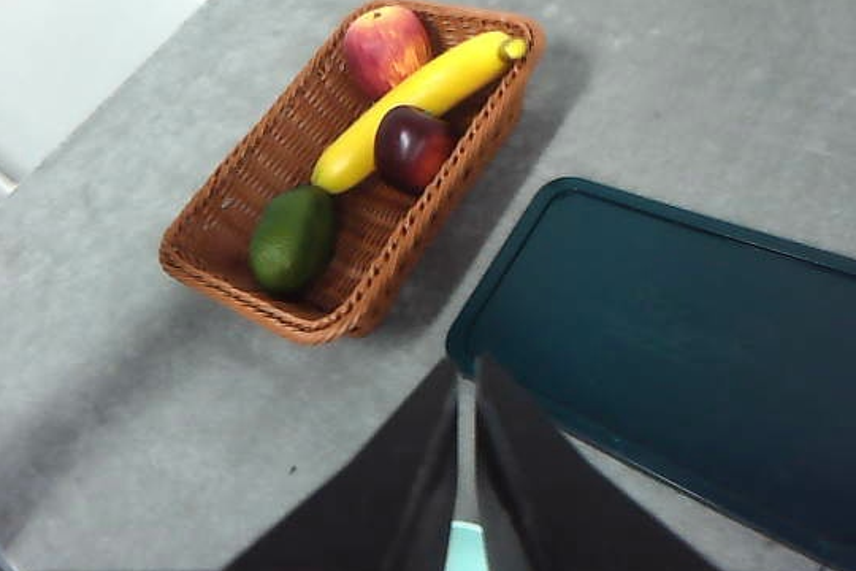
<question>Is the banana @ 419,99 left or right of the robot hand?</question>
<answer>left</answer>
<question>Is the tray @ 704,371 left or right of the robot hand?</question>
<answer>right</answer>
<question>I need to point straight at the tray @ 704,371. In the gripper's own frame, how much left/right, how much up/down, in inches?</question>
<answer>right 5 inches, then down 6 inches</answer>
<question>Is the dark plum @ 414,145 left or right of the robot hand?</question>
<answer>left</answer>
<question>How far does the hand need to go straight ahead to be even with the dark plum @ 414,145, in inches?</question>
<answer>15 inches</answer>
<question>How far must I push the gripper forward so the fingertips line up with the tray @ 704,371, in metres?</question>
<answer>0.24 metres</answer>
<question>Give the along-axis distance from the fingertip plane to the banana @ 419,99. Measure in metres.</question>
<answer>0.42 metres</answer>
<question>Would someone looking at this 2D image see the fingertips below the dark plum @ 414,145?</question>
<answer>yes</answer>
